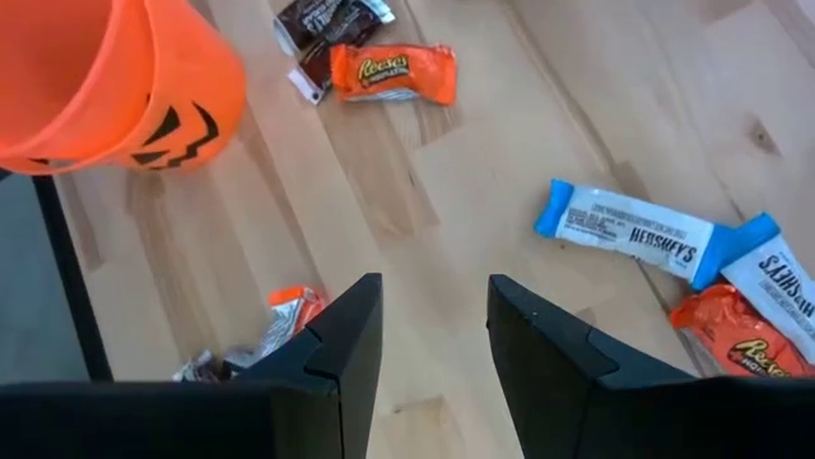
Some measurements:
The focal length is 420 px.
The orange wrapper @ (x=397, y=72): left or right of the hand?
left

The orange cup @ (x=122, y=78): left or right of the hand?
left

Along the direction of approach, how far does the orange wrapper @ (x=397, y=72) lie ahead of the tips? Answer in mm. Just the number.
172

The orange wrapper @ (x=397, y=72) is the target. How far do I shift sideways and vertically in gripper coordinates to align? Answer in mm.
left 15, up 55

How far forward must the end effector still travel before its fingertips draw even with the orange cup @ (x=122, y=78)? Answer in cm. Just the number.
11.0

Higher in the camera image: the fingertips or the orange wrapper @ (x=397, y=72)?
the orange wrapper @ (x=397, y=72)

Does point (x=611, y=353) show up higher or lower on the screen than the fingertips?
lower

